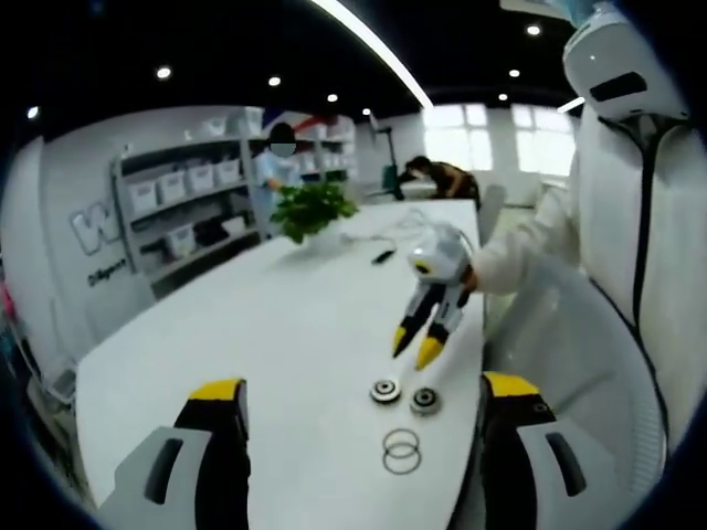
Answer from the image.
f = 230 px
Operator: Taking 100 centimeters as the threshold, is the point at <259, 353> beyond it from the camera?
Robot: Nope
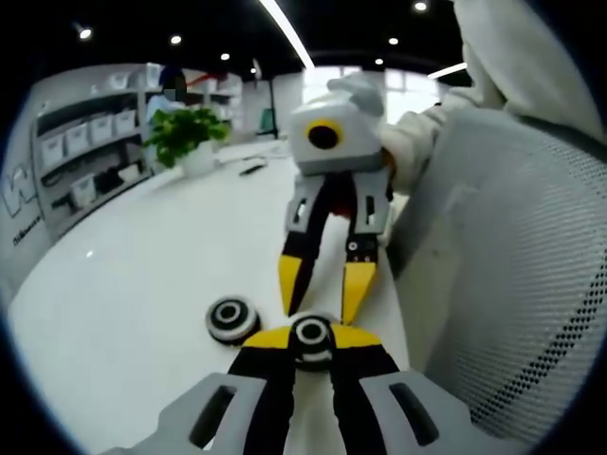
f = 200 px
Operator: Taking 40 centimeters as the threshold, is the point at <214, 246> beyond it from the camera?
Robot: Nope
